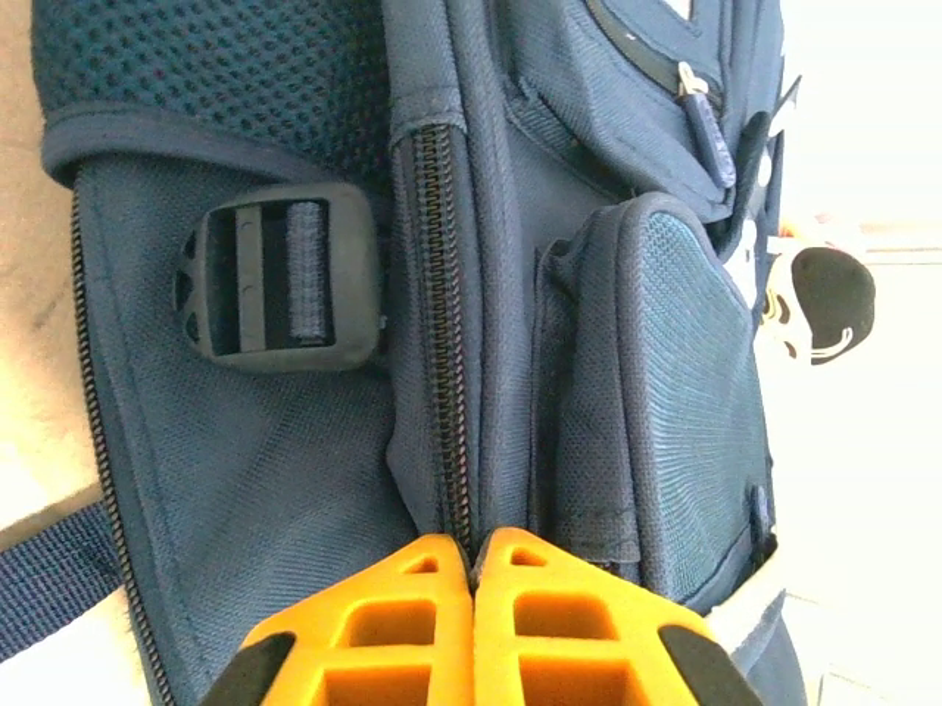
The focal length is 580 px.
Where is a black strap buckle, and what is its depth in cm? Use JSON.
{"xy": [275, 287], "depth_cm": 10.4}
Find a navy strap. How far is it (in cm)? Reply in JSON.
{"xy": [61, 572], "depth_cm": 13.8}
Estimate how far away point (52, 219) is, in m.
0.134
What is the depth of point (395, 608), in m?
0.071
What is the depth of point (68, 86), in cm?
10.2
